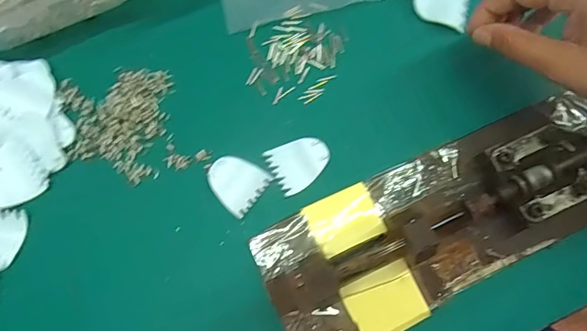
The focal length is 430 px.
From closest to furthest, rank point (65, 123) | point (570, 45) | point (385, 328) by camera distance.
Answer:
point (570, 45) < point (385, 328) < point (65, 123)

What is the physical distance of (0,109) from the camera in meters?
0.327

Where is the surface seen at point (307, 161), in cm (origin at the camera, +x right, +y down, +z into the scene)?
(1.1, -0.3, 33.1)

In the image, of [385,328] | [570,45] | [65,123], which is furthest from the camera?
[65,123]

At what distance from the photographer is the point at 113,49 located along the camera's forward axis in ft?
1.192

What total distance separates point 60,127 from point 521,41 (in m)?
0.340

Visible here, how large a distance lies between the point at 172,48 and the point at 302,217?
0.180 m

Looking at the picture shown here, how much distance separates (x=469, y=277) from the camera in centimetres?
30.5

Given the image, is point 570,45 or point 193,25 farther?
point 193,25

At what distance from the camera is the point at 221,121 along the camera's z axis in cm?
34.4

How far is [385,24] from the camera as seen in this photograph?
359mm

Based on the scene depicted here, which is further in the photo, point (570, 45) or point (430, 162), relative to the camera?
point (430, 162)

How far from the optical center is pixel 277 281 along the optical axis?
1.019ft

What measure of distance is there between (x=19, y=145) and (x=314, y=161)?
0.758 ft

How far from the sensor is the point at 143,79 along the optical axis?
352 millimetres

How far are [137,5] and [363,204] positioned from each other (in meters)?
0.260

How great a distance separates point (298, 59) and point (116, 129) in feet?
0.521

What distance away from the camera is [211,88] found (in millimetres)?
351

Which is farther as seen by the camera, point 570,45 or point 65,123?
point 65,123

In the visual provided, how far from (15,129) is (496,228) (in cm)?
37.5

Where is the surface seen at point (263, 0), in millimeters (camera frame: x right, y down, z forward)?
(-26, -142, 368)

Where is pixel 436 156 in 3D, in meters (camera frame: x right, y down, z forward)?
(0.109, -0.007, 0.326)

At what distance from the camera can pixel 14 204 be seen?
324mm
